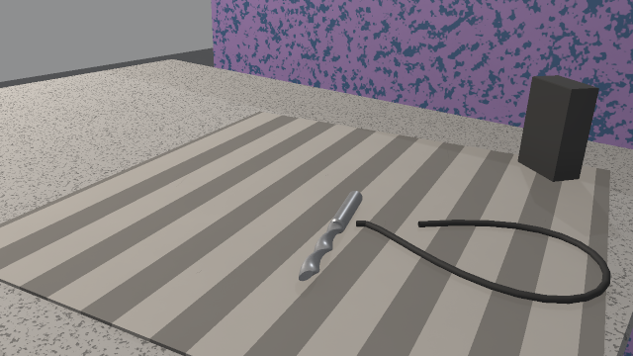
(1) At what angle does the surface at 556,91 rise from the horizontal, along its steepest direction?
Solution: around 89°
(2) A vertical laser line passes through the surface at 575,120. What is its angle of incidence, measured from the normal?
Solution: around 90°
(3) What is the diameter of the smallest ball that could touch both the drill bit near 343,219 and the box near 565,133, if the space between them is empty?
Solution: around 7.7 inches
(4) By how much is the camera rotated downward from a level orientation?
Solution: around 22°
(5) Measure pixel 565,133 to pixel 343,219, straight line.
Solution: around 9.4 inches
